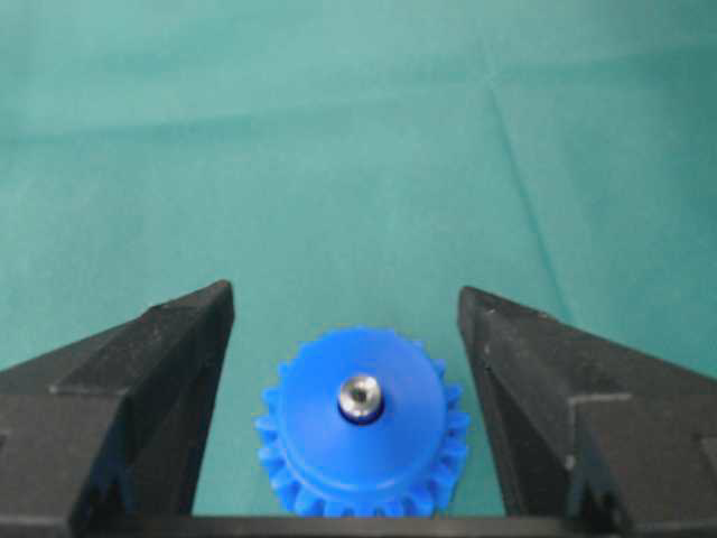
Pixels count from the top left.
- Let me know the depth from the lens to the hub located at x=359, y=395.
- 202 millimetres
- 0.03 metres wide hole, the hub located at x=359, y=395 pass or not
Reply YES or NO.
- YES
